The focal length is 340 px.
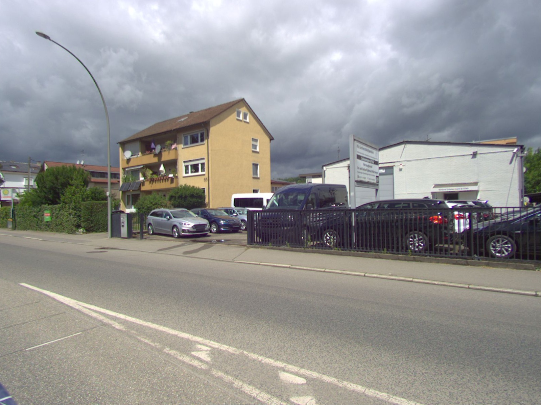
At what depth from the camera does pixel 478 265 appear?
850 centimetres

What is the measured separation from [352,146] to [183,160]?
24.3 meters

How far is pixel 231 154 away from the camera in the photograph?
107ft

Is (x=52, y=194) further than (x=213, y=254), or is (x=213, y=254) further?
(x=52, y=194)

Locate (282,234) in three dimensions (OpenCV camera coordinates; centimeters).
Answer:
(40, 107, 1184)

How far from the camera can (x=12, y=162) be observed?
241 feet

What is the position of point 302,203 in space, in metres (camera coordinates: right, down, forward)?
(1.24, 0.04, 13.51)

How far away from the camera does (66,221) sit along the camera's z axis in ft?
69.7

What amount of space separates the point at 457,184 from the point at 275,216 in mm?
20666

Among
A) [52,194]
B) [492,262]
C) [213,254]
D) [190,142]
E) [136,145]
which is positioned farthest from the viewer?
[136,145]

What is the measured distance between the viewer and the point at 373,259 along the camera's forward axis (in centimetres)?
962

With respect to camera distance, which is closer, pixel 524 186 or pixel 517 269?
pixel 517 269

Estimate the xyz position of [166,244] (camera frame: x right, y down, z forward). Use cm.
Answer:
(-462, 180, 1459)

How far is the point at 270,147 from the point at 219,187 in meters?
9.83

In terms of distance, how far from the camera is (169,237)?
17.3 meters

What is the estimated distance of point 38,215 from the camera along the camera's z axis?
2419 centimetres

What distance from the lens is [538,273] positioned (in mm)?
7591

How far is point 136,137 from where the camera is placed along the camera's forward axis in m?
37.0

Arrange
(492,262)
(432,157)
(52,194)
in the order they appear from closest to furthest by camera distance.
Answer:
1. (492,262)
2. (52,194)
3. (432,157)

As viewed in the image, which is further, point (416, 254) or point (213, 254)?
point (213, 254)

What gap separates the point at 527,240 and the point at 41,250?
1585 centimetres

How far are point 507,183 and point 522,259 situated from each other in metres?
20.9

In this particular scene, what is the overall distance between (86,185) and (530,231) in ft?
83.8
